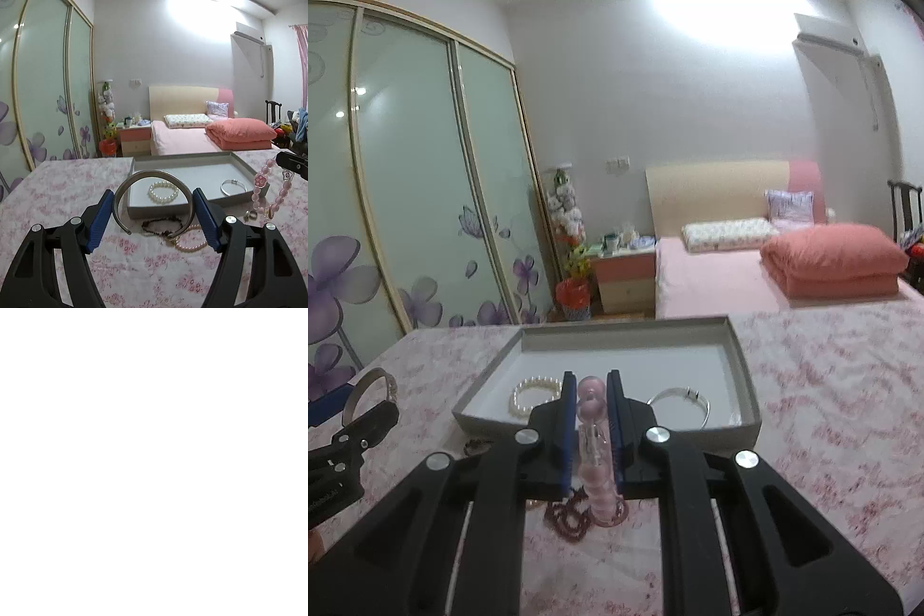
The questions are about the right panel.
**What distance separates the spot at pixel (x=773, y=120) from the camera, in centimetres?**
~171.2 centimetres.

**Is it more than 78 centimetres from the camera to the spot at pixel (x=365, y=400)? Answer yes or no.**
No.

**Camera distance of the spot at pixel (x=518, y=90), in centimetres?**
~185.6 centimetres.

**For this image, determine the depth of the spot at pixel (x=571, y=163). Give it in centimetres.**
~212.3 centimetres.

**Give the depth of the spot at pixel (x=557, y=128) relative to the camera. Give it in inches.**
~79.1 inches.

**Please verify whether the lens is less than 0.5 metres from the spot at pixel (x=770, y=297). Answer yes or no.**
No.

